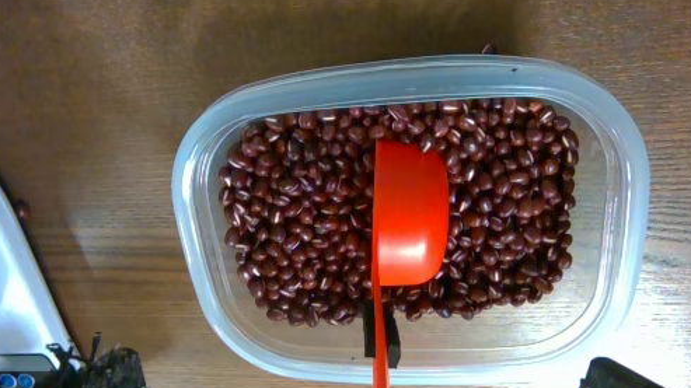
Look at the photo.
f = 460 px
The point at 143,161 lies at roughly 24.8 cm from the camera.
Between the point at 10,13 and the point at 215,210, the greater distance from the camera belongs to the point at 10,13.
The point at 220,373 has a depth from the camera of 28.9 cm.
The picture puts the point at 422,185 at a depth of 16.6 cm.
